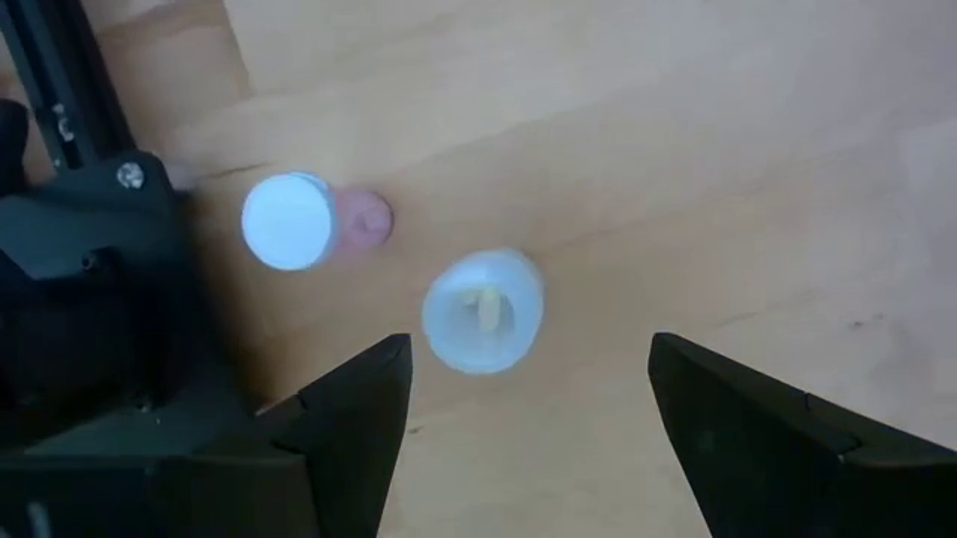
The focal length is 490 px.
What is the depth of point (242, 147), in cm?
20.2
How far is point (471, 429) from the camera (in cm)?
20.0
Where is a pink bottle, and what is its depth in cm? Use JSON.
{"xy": [310, 223], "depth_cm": 13.5}
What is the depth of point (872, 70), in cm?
16.6
